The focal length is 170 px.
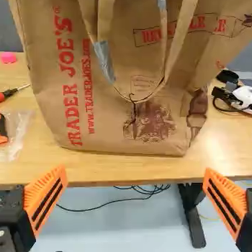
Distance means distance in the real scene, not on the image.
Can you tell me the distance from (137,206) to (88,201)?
289 millimetres

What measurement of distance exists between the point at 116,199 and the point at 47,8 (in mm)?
973

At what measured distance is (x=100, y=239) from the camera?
0.858 metres

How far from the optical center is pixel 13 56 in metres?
0.690

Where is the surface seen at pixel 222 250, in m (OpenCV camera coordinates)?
(0.491, 0.636, 0.811)

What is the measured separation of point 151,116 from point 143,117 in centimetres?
1.7

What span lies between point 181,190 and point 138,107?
89.1 centimetres

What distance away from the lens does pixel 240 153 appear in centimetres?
38.5

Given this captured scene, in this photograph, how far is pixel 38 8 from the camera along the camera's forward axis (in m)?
0.257

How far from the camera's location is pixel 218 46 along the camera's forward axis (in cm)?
27.1

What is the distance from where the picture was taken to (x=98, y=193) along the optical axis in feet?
3.427

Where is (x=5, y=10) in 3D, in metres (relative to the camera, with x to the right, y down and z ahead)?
(-0.476, -0.454, 0.724)

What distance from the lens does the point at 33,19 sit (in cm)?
26.2

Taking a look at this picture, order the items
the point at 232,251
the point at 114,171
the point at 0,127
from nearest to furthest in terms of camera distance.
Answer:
the point at 114,171, the point at 0,127, the point at 232,251

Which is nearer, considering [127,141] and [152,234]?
[127,141]

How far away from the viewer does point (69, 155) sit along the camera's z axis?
1.215 feet

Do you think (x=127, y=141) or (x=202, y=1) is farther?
(x=127, y=141)
